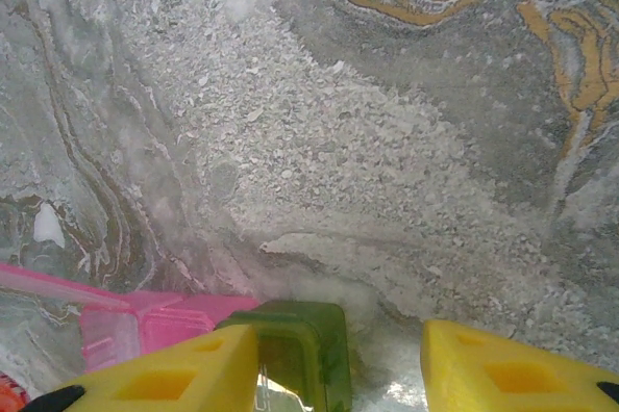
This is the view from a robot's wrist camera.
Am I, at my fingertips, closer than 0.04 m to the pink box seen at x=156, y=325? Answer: no
